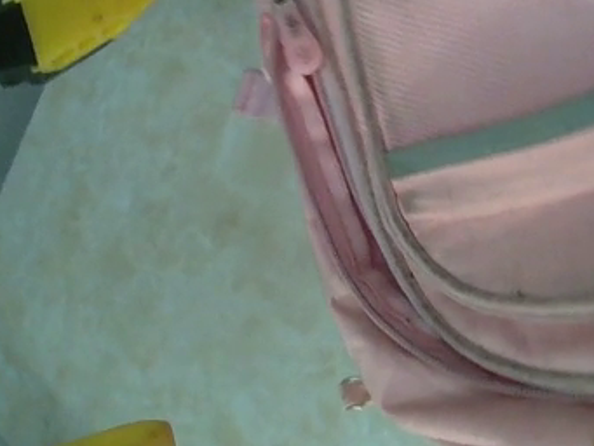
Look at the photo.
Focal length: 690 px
- Of the spot at pixel column 65, row 281 and the spot at pixel column 338, row 27, which lies nearer to the camera? Format: JSON
- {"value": "spot at pixel column 338, row 27"}
- Of the spot at pixel column 560, row 222 and the spot at pixel column 138, row 173, which lies nearer to the camera? Format: JSON
- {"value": "spot at pixel column 560, row 222"}
- Of the spot at pixel column 112, row 185 and the spot at pixel column 460, row 164, which lies nearer to the camera? Format: JSON
- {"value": "spot at pixel column 460, row 164"}
- Give the depth of the spot at pixel column 565, row 385 relative to the camera. (in cm) Format: JSON
- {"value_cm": 18.5}
